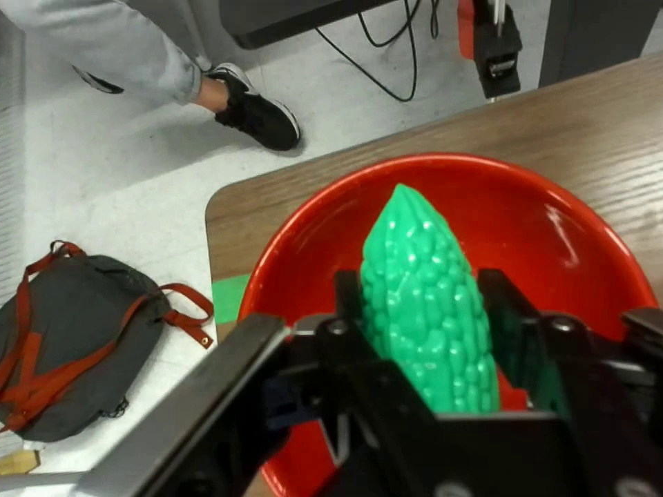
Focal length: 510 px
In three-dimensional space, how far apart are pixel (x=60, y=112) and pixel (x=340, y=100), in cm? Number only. 79.1
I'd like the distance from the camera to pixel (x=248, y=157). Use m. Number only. 1.120
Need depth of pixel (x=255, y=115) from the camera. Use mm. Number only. 988
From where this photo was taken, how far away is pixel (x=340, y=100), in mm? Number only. 1092
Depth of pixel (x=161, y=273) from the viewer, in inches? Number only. 43.7
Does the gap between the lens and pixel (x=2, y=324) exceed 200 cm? no
